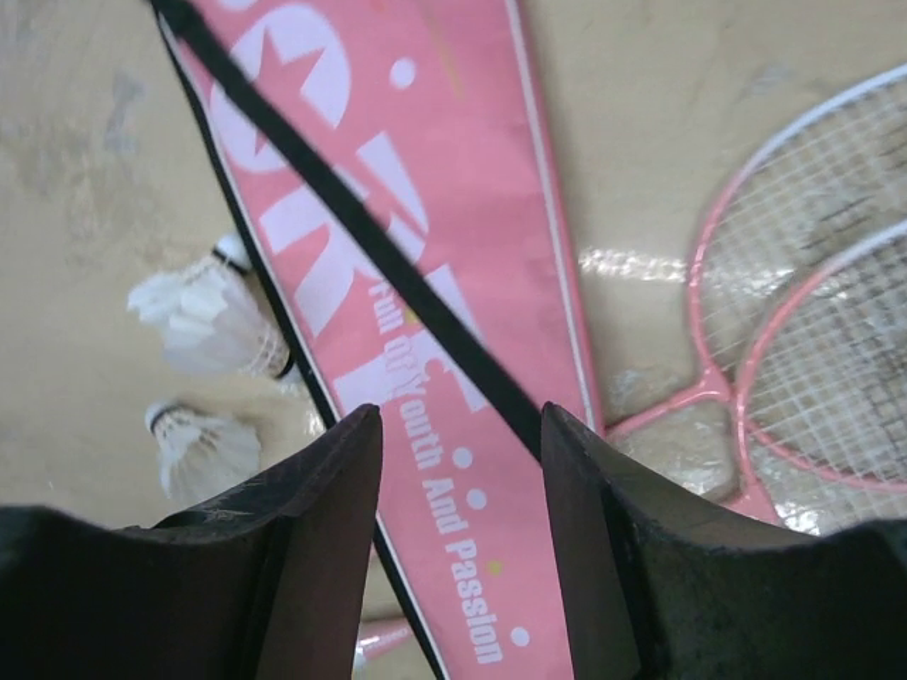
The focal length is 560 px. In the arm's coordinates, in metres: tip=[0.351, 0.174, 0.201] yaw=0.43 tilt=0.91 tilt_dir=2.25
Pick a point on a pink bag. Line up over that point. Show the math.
Pink bag: pixel (414, 95)
Spot straight below the gripper: (551, 382)
Error right in the image ≈ -0.077 m
Error up in the image ≈ 0.161 m
Image right, in the arm's axes = (cos(yaw), sin(yaw)) = (cos(0.43), sin(0.43)) = (0.909, 0.417)
Image up, in the arm's axes = (-sin(yaw), cos(yaw)) = (-0.417, 0.909)
Move = error right * image right + error up * image up = -0.077 * (0.909, 0.417) + 0.161 * (-0.417, 0.909) = (-0.137, 0.114) m
New position = tip + move = (0.351, 0.174) + (-0.137, 0.114) = (0.214, 0.288) m
Length of the move = sqrt((-0.137)^2 + 0.114^2) = 0.178 m
Lined up to begin with (within 0.02 m)? 0.178 >= 0.02, so no
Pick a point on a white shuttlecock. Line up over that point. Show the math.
White shuttlecock: pixel (209, 454)
Spot straight below the gripper: (551, 382)
Error right in the image ≈ -0.227 m
Error up in the image ≈ -0.053 m
Image right, in the arm's axes = (cos(yaw), sin(yaw)) = (cos(0.43), sin(0.43)) = (0.909, 0.417)
Image up, in the arm's axes = (-sin(yaw), cos(yaw)) = (-0.417, 0.909)
Move = error right * image right + error up * image up = -0.227 * (0.909, 0.417) + (-0.053) * (-0.417, 0.909) = (-0.184, -0.143) m
New position = tip + move = (0.351, 0.174) + (-0.184, -0.143) = (0.167, 0.031) m
Length of the move = sqrt((-0.184)^2 + (-0.143)^2) = 0.233 m
Lined up to begin with (within 0.02 m)? 0.233 >= 0.02, so no
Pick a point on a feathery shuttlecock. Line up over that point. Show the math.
Feathery shuttlecock: pixel (209, 319)
Spot straight below the gripper: (551, 382)
Error right in the image ≈ -0.212 m
Error up in the image ≈ 0.034 m
Image right, in the arm's axes = (cos(yaw), sin(yaw)) = (cos(0.43), sin(0.43)) = (0.909, 0.417)
Image up, in the arm's axes = (-sin(yaw), cos(yaw)) = (-0.417, 0.909)
Move = error right * image right + error up * image up = -0.212 * (0.909, 0.417) + 0.034 * (-0.417, 0.909) = (-0.207, -0.057) m
New position = tip + move = (0.351, 0.174) + (-0.207, -0.057) = (0.144, 0.117) m
Length of the move = sqrt((-0.207)^2 + (-0.057)^2) = 0.215 m
Lined up to begin with (within 0.02 m)? 0.215 >= 0.02, so no
